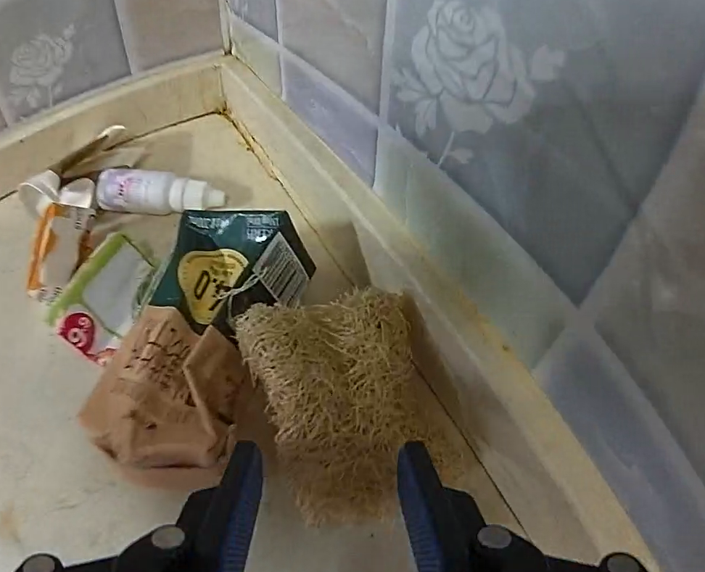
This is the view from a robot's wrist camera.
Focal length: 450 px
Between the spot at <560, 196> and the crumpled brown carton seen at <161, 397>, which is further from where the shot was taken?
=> The crumpled brown carton seen at <161, 397>.
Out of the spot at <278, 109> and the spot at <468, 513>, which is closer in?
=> The spot at <468, 513>.
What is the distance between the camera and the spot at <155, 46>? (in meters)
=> 0.257 metres.
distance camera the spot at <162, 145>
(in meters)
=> 0.281 metres.
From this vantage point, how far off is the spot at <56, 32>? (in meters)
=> 0.208 metres.
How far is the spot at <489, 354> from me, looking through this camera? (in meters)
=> 0.139 metres.
